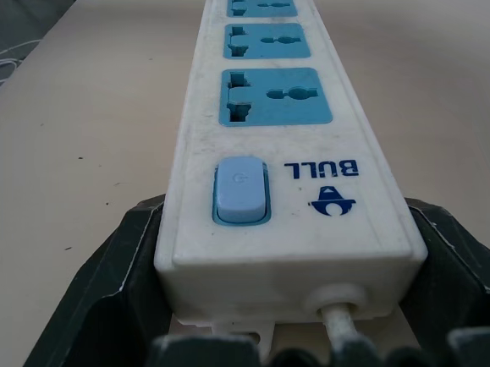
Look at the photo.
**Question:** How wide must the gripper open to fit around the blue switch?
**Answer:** 1.1 cm

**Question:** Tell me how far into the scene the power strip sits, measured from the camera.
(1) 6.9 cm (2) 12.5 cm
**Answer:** 1

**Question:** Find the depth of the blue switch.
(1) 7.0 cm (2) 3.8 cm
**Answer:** 1

